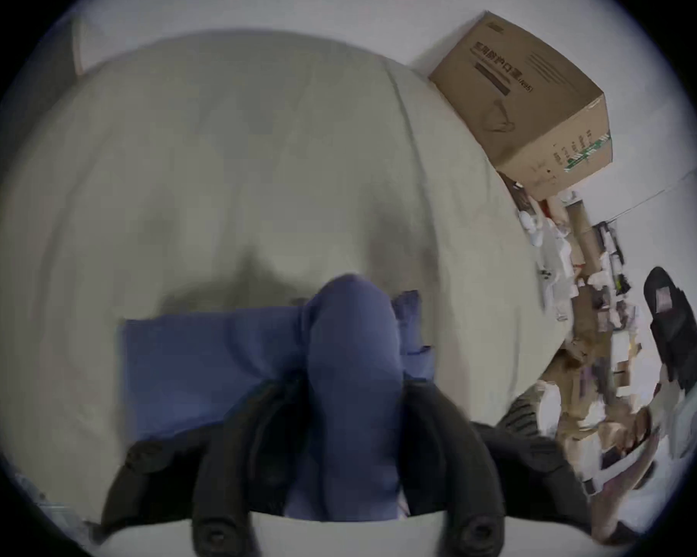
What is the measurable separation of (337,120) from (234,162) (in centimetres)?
17.5

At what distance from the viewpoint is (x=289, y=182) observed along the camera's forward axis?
0.681 ft

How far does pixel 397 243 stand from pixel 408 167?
0.15 meters

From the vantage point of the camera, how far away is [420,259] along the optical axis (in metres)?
0.25

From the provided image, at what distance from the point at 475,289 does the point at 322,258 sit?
231mm

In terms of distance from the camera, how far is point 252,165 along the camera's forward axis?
0.644 feet

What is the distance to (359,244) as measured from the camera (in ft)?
0.72

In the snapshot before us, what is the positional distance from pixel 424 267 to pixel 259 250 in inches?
7.16

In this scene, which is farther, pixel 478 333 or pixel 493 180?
pixel 493 180

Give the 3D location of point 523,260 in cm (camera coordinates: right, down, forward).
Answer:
(42.8, -4.6, 42.0)

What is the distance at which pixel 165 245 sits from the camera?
14.2cm

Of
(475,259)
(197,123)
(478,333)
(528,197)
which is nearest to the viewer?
(197,123)

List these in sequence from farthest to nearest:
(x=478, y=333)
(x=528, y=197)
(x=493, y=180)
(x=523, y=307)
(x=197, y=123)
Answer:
1. (x=528, y=197)
2. (x=493, y=180)
3. (x=523, y=307)
4. (x=478, y=333)
5. (x=197, y=123)

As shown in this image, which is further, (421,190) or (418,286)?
(421,190)

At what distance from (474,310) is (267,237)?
277mm

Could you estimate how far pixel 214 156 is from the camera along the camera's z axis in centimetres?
18.1

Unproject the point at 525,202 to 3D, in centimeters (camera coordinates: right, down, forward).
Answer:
(64.0, -28.0, 58.9)

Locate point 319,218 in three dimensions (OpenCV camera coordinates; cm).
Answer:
(-2.8, -6.0, 21.0)

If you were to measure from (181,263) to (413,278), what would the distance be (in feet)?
0.75

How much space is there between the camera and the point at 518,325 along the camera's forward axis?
1.097 feet

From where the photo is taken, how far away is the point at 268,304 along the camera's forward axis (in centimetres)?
16.7

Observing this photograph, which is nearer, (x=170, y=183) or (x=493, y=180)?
(x=170, y=183)

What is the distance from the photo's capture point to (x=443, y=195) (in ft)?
1.04
